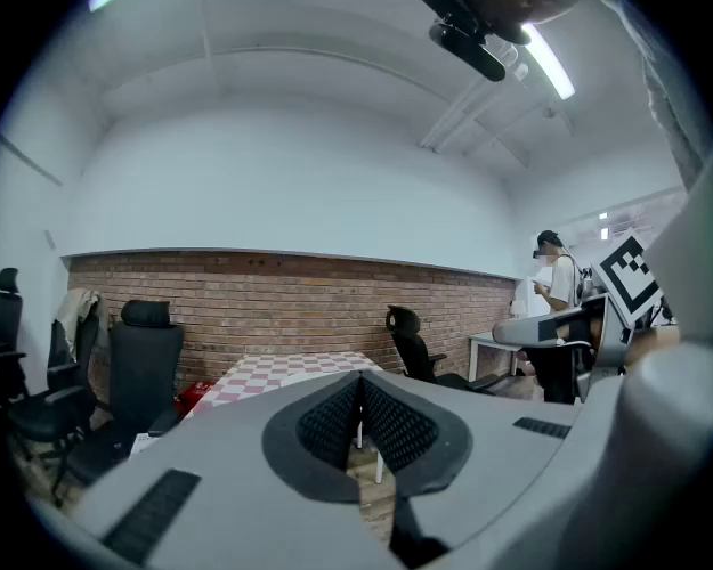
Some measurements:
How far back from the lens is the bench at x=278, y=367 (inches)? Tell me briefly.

Along the camera's viewing axis, the bench at x=278, y=367 is 33 in out.

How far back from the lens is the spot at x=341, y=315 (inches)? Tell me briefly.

Along the camera's viewing axis, the spot at x=341, y=315 is 48 in out.

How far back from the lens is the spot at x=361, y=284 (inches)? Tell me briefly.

Along the camera's viewing axis, the spot at x=361, y=284 is 51 in out.

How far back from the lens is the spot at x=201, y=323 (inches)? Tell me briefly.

Along the camera's viewing axis, the spot at x=201, y=323 is 36 in out.

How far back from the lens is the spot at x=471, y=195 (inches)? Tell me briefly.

Along the camera's viewing axis, the spot at x=471, y=195 is 66 in out.

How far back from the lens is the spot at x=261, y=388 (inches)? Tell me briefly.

Along the camera's viewing axis, the spot at x=261, y=388 is 23 in out.

